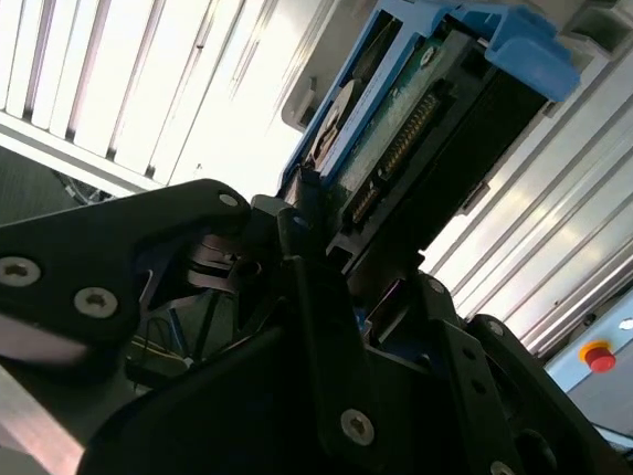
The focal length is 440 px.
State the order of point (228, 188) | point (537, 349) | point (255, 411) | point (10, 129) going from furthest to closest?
point (537, 349)
point (10, 129)
point (228, 188)
point (255, 411)

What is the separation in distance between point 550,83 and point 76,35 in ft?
1.32

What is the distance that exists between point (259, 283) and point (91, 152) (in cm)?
38.7

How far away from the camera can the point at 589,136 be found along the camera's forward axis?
16.25 inches

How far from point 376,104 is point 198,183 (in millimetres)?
69

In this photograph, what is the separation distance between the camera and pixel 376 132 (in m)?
0.14

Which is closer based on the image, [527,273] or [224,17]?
[224,17]

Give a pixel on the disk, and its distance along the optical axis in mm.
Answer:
(411, 115), 112 mm

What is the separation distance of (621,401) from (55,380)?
0.69 metres

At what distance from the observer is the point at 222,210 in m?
0.10

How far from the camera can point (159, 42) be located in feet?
1.23

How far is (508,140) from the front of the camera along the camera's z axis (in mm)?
106

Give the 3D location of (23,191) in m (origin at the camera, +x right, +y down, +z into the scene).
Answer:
(-0.937, -0.147, 1.387)

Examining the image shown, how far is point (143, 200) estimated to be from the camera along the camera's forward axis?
95mm

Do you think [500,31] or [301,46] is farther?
[301,46]

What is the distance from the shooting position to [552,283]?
1.658 feet

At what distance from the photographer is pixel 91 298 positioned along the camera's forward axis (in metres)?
0.07

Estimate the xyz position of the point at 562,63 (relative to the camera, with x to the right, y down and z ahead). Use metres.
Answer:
(0.053, -0.037, 0.093)
